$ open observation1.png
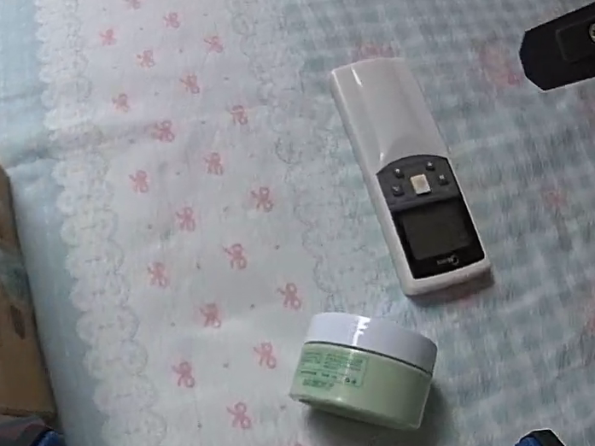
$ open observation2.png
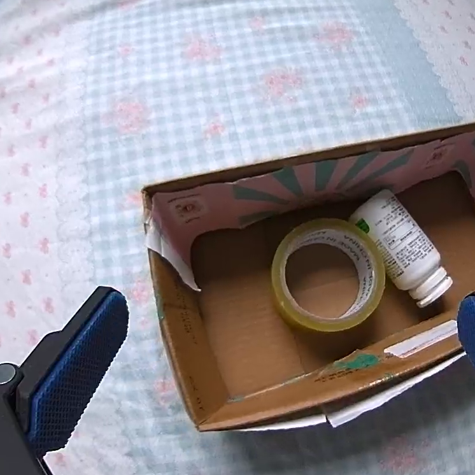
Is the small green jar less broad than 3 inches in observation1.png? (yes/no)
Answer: yes
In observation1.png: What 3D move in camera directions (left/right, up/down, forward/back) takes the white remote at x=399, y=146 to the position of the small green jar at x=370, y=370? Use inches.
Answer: left by 1.2, down by 4.9, back by 3.1
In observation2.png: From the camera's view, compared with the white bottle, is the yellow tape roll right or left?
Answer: left
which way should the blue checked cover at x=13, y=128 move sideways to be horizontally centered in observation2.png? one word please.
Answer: right
